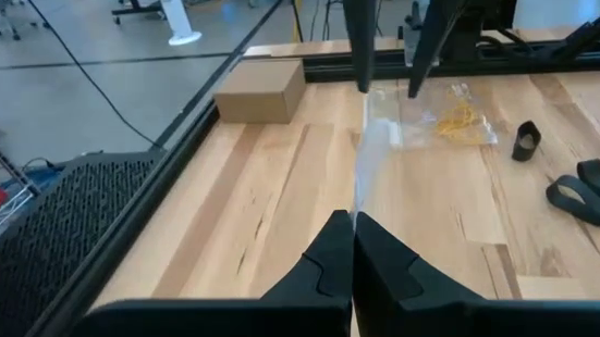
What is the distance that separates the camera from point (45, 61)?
347.0cm

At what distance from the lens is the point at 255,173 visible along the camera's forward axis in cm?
42.9

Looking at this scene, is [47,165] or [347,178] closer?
[347,178]

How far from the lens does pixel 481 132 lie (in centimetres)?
41.7

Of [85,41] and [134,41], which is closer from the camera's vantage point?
[134,41]

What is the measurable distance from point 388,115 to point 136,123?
208.6 cm

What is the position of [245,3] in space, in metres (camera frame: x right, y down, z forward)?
(-0.604, -1.846, 3.969)

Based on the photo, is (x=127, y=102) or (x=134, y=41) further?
(x=134, y=41)

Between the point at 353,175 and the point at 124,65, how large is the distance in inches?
125.47

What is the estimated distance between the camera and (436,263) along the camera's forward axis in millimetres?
293

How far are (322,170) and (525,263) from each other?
0.221 metres

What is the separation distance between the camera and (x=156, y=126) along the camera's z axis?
7.082 ft

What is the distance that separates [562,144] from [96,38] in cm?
440.7

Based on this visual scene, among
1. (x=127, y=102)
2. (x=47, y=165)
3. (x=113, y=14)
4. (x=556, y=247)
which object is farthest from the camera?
(x=113, y=14)

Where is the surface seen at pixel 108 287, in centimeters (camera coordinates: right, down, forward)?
(-17.6, 11.0, 33.3)

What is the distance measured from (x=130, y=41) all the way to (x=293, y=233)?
386.1 cm

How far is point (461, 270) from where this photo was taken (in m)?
0.285

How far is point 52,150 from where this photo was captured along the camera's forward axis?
214.1cm

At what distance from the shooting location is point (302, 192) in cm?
38.8

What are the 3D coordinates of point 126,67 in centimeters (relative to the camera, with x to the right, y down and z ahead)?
(-144.2, -84.3, 301.5)

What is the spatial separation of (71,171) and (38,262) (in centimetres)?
25.1

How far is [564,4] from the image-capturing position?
2.479 m

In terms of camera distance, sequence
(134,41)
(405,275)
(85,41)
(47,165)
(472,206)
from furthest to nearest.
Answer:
1. (85,41)
2. (134,41)
3. (47,165)
4. (472,206)
5. (405,275)
